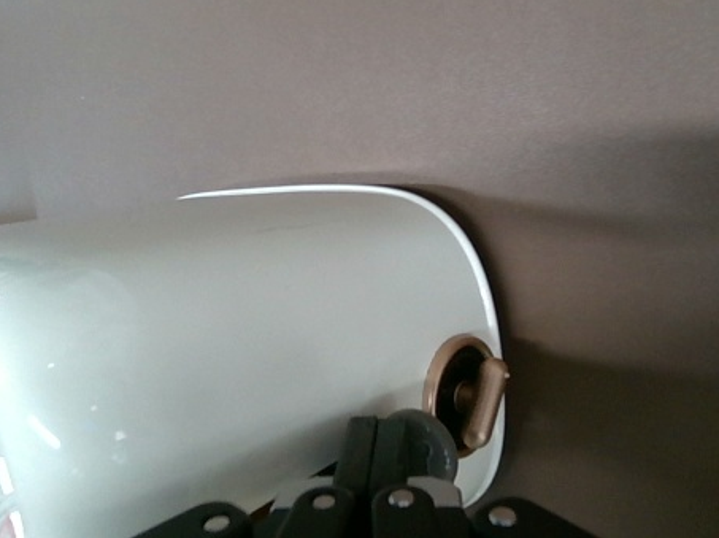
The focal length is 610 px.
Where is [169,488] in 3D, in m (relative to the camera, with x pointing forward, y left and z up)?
(0.148, 0.043, -0.050)

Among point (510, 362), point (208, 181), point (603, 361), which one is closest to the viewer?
point (603, 361)

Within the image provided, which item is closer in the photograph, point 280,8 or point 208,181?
point 280,8

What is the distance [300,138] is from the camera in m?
0.300

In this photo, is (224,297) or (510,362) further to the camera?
(510,362)

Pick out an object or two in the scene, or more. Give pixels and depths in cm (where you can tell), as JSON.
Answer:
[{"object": "bronze dial", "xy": [467, 391], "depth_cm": 20.1}, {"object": "toaster", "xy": [226, 348], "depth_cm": 16.0}, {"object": "grey button", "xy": [424, 445]}]

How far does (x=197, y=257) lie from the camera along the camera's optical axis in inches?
6.89

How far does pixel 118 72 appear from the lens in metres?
0.441

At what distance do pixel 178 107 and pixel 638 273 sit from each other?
30.0 cm

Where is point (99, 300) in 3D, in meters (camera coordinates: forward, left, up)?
(0.156, 0.063, -0.008)

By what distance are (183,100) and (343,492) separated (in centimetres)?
31.6

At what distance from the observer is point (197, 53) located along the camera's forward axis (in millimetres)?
356

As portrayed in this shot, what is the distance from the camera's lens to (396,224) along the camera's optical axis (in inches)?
8.44

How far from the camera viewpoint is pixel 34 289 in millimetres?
156

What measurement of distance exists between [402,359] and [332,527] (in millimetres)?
85

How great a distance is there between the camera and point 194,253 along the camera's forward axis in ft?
0.577

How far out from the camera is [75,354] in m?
0.147

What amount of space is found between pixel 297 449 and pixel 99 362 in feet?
0.176
